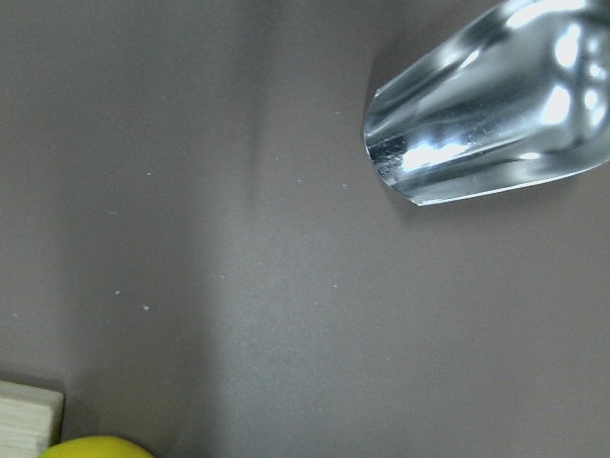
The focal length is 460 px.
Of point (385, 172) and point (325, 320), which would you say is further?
point (325, 320)

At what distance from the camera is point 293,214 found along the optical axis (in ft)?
0.911

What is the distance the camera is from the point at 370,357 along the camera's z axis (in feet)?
0.985

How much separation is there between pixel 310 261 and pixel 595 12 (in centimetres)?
20.2

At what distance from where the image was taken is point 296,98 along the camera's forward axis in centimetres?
26.3

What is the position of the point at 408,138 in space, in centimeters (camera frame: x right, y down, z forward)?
(5.8, -5.1, 25.6)

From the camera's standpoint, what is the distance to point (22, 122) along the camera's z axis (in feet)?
0.855

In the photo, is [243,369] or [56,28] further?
[243,369]

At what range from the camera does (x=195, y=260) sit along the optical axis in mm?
282

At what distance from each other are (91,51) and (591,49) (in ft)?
0.878

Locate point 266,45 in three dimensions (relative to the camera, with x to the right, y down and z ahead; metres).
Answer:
(-0.022, -0.103, 0.256)

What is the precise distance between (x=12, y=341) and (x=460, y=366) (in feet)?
0.948

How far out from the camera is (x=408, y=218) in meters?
0.281

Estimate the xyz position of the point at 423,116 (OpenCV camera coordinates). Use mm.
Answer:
(65, -62, 249)

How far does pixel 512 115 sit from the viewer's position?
0.244 meters

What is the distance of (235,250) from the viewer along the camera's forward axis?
28.1 cm

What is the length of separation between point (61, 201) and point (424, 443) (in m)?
0.283

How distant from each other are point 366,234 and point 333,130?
6.7 cm

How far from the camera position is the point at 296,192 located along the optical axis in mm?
275

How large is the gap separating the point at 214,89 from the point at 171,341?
158mm
